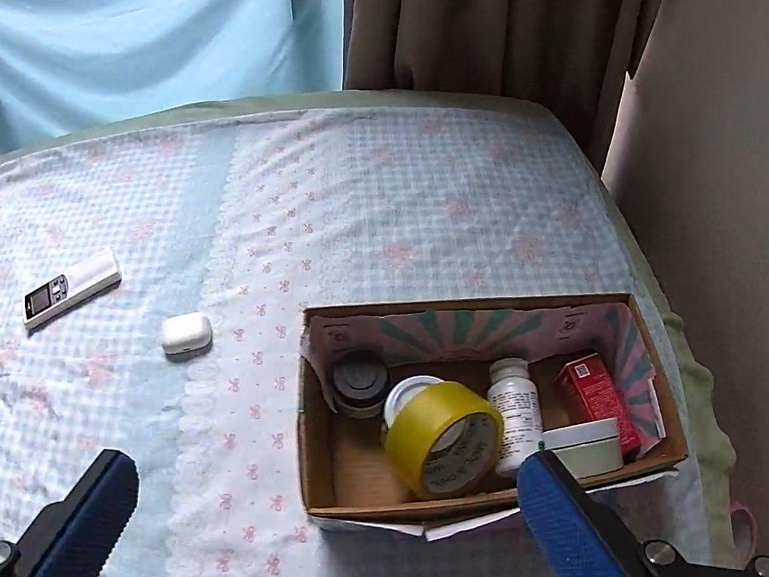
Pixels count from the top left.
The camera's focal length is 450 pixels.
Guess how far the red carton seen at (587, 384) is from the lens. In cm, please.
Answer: 37.4 centimetres.
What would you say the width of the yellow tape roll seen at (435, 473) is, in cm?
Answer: 9.0 centimetres.
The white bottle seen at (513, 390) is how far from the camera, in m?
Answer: 0.378 metres.
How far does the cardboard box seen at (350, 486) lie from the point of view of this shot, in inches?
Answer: 15.3 inches.
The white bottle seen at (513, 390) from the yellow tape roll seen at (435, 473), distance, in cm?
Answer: 10.4 centimetres.
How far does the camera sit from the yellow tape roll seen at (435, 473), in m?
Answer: 0.352 metres.
